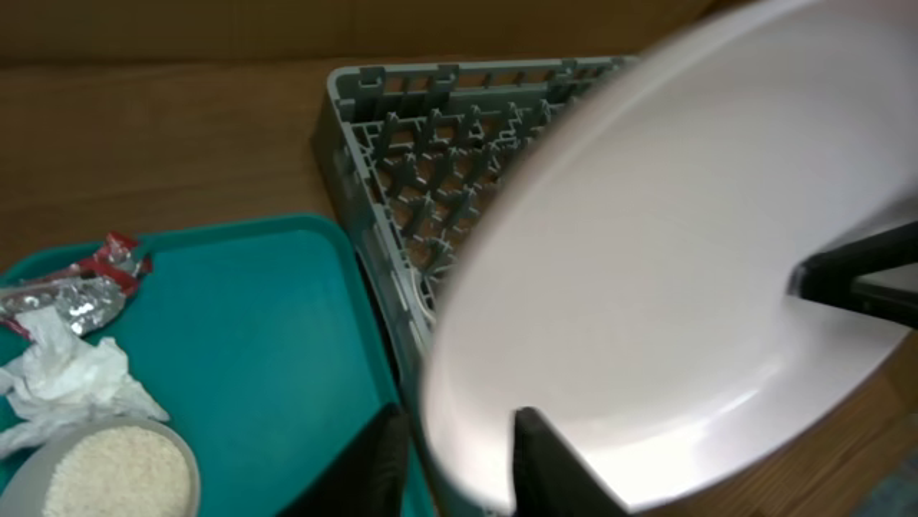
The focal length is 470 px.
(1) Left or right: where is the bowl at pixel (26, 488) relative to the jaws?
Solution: left
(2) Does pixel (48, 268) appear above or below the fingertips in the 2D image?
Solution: above
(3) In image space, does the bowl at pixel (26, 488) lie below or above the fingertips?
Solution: below
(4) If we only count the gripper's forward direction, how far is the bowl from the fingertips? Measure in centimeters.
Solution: 15.2
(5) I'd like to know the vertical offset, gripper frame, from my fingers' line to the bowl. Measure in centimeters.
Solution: down: 21.9
